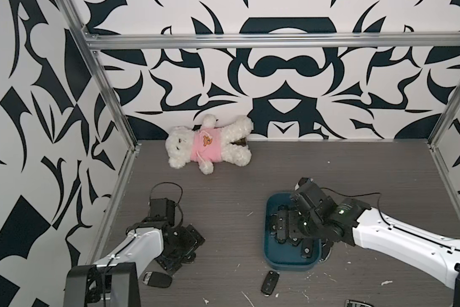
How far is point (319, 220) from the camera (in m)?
0.637
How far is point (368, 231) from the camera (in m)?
0.557
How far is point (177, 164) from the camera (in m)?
1.127
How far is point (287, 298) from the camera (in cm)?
86.3
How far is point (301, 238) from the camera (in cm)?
75.0
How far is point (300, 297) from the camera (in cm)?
86.6
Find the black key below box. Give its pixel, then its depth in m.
(270, 281), 0.873 m
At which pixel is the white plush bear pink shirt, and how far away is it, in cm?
(206, 145), 110.2 cm
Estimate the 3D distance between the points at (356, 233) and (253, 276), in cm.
42.3
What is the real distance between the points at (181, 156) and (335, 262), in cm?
61.8
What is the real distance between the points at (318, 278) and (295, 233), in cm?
22.3
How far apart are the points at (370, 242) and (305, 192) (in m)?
0.156
